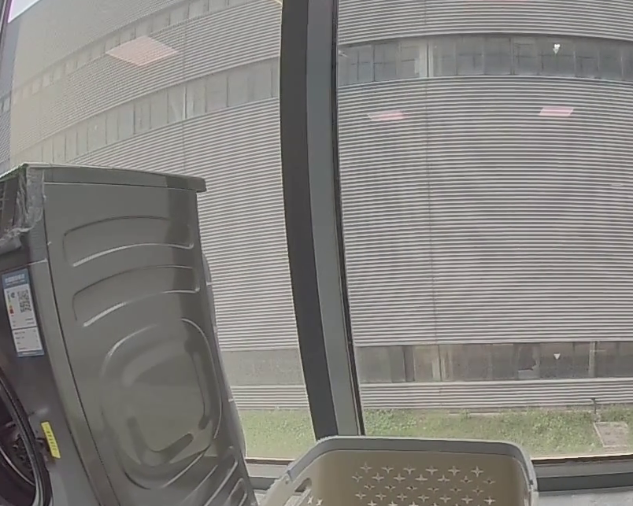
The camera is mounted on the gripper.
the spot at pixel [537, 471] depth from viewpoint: 87.4 cm.
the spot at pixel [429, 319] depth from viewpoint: 100.0 cm.
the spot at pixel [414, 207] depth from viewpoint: 100.2 cm.
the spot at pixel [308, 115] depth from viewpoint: 94.1 cm.
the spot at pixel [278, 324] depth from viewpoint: 113.3 cm.
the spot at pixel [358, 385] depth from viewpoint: 109.3 cm.
